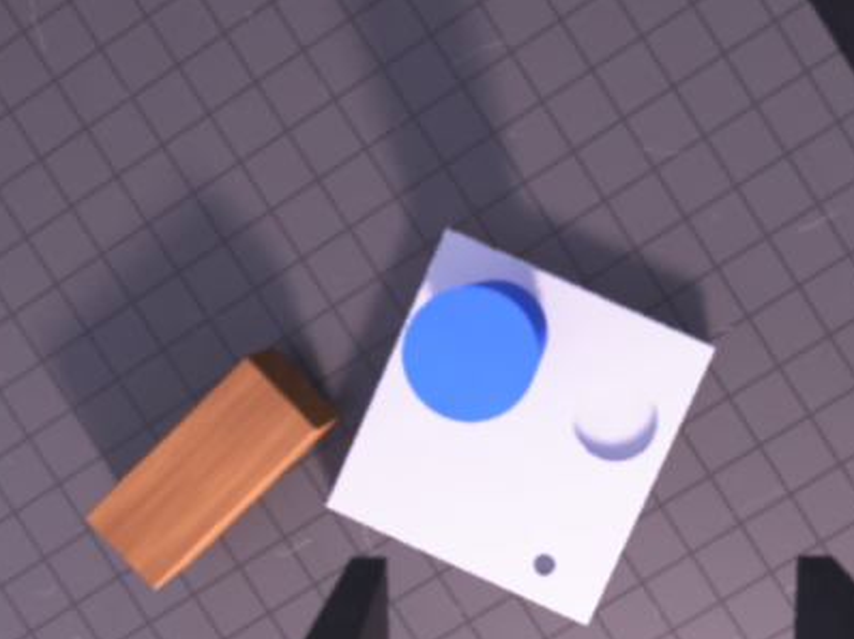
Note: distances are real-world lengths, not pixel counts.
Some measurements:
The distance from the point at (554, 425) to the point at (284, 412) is 3.1 in.
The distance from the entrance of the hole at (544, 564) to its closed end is 0.2 in.
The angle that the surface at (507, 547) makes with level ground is 0°.
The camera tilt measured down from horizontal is 80°.
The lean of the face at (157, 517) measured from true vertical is 90°.
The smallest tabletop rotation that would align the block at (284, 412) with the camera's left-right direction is 44°.
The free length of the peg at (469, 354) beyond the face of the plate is 2.7 in.
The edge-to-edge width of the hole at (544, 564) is 0.3 in.
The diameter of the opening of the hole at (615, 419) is 1.0 in.
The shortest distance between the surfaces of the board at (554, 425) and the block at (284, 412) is 0.3 in.
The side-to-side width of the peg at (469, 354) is 1.2 in.
